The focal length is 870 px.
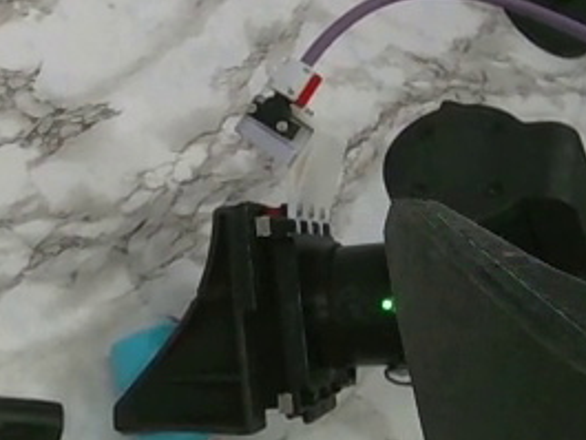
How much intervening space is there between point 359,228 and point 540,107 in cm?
23.7

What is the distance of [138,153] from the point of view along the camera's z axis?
53.2 centimetres

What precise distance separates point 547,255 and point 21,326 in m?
0.270

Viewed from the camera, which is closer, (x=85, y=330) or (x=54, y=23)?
(x=85, y=330)

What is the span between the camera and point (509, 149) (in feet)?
1.069

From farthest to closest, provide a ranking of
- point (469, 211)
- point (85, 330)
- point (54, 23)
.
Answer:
point (54, 23)
point (85, 330)
point (469, 211)

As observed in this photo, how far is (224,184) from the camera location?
0.555 meters

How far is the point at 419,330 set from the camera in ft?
0.449

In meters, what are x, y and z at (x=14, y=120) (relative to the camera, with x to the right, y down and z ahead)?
(-0.166, -0.058, 0.498)

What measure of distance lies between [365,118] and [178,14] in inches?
6.16

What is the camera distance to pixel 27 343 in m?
0.456

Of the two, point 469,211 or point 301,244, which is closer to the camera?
point 469,211

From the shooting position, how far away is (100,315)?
482 mm

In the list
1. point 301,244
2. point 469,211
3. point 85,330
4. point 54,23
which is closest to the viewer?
point 469,211

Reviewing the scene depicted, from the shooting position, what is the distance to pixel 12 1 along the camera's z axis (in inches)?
20.79

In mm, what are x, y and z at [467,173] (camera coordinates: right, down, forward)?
(63, -18, 327)

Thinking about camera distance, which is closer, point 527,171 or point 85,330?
point 527,171

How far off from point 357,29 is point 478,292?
58.3 cm

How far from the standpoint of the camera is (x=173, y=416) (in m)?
0.412

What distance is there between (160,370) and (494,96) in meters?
0.414

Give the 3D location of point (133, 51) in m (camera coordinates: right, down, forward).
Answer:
(-0.105, -0.111, 0.560)

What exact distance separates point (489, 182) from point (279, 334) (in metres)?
0.126

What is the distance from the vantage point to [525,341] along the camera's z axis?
3.82 inches
